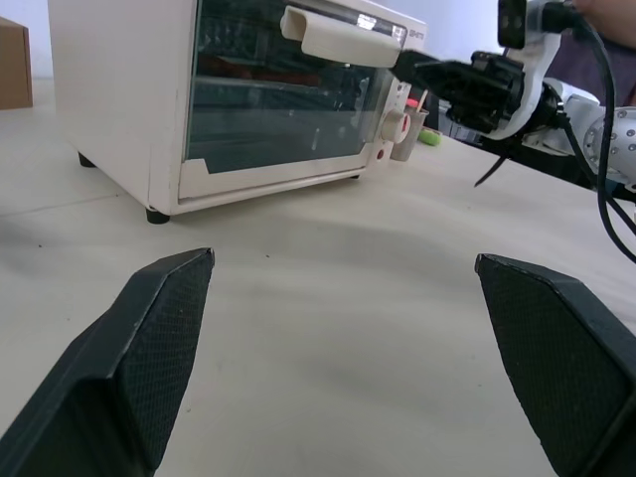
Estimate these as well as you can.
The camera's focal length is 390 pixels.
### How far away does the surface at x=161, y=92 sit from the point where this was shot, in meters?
0.257

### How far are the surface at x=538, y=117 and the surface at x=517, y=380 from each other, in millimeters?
308

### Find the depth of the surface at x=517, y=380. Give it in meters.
0.082

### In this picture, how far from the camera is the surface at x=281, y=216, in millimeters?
376

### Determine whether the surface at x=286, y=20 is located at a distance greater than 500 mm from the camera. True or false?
False.

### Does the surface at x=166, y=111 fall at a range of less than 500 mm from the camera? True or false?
True.

